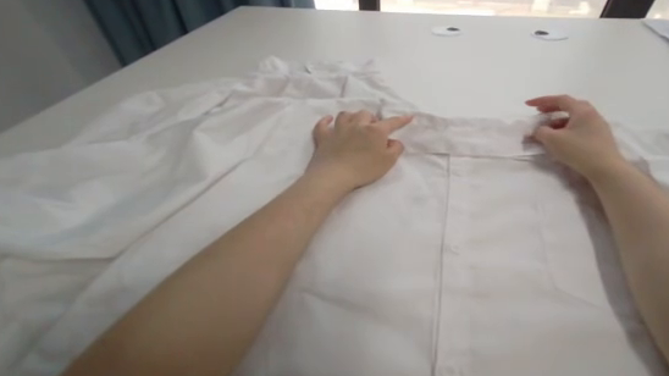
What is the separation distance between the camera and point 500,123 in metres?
0.401

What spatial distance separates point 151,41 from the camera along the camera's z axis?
4.026ft

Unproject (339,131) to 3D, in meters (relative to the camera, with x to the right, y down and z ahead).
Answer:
(0.007, -0.077, 0.385)

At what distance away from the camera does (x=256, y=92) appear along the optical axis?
19.54 inches

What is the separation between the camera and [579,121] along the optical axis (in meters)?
0.335

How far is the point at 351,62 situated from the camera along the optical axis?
596 millimetres

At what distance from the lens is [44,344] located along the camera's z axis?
0.847 ft

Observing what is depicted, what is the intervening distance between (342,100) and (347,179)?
0.190 m

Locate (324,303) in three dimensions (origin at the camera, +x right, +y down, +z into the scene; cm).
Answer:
(-0.5, 10.1, 26.8)

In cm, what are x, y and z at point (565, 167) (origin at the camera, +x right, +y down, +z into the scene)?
(23.3, -2.7, 35.6)

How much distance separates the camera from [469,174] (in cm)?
36.2

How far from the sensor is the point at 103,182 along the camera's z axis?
363 millimetres

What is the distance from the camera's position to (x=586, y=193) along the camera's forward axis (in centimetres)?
33.6
